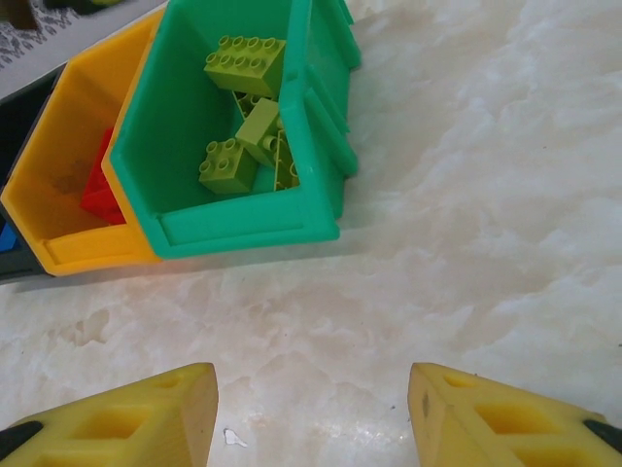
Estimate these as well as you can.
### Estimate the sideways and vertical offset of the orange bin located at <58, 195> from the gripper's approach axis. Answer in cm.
Left: 19.7 centimetres / down: 2.6 centimetres.

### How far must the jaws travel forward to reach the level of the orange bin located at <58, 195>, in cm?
21.3 centimetres.

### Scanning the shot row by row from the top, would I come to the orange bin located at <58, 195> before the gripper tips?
Yes.

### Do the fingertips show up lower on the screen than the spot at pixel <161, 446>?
No.

